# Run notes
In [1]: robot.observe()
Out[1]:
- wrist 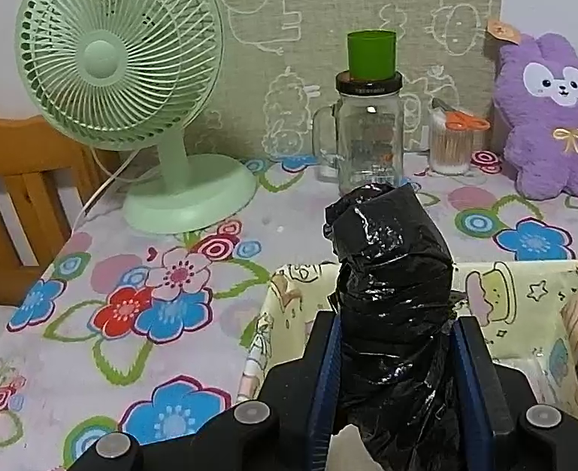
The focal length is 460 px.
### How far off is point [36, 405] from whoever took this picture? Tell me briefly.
The depth at point [36, 405] is 32.2 cm.

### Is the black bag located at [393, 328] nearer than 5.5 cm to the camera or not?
no

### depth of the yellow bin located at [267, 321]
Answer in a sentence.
The yellow bin located at [267, 321] has a depth from the camera of 24.2 cm.

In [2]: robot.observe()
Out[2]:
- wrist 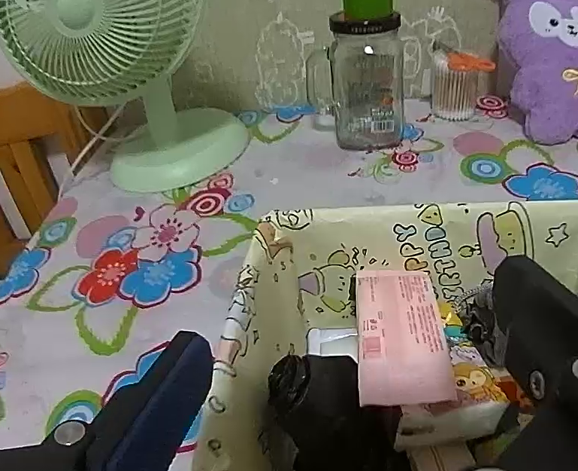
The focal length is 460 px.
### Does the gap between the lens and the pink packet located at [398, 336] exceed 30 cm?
no

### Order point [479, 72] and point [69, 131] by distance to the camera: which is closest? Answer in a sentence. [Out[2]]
Of point [479, 72] and point [69, 131], the lower depth value goes to point [479, 72].

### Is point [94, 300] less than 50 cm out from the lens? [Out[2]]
yes

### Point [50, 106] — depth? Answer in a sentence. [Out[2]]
The distance between the camera and point [50, 106] comes out to 58.0 cm.

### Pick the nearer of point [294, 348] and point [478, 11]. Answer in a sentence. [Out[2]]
Comparing how far point [294, 348] and point [478, 11] are from the camera, the nearer is point [294, 348].

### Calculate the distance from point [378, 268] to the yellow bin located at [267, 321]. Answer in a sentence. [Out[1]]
The yellow bin located at [267, 321] lies at a distance from point [378, 268] of about 14.2 cm.

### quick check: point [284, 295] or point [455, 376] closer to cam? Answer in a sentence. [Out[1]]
Between point [284, 295] and point [455, 376], the one closer to the camera is point [455, 376].

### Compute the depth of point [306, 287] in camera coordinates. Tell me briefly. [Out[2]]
Point [306, 287] lies at roughly 26.6 cm from the camera.

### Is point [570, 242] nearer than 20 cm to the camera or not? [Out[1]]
no

